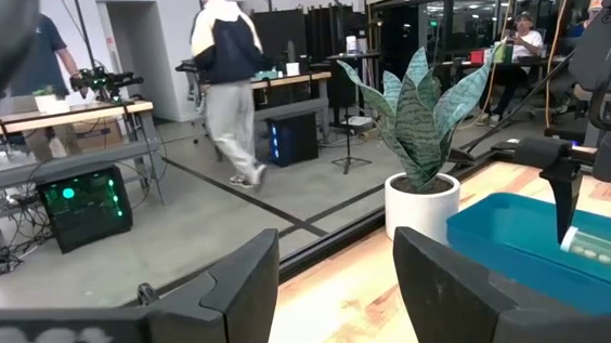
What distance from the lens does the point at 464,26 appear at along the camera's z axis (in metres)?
4.126

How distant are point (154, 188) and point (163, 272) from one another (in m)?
1.590

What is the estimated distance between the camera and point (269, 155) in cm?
397.3

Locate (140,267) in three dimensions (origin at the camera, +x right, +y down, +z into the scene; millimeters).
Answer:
(-982, 573, 2062)

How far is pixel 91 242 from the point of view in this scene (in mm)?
2393

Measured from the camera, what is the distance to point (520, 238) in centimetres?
43.7

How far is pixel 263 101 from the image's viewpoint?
3965 millimetres

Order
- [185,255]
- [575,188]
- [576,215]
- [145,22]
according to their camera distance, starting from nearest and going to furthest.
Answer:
[575,188]
[576,215]
[185,255]
[145,22]

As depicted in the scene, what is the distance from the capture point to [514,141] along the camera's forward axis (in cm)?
78.9

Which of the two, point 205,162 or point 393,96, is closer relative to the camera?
point 393,96

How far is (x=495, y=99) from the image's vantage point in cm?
367.1

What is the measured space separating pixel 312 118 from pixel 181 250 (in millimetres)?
2074

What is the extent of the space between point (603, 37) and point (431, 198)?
225mm

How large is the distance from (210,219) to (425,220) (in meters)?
2.370

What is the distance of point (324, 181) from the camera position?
3182 millimetres

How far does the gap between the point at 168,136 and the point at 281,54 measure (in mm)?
2331

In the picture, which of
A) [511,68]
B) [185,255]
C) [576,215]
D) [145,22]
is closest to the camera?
[576,215]

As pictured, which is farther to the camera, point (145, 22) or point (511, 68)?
point (145, 22)

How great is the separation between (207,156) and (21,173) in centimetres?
233.9

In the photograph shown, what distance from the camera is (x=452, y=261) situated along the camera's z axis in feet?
0.258

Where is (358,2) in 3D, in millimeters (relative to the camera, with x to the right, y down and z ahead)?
(677, -2177, 4571)

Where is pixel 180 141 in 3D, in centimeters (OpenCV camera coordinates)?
(-183.9, -44.3, 517.8)

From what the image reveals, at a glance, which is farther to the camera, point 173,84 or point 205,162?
point 173,84
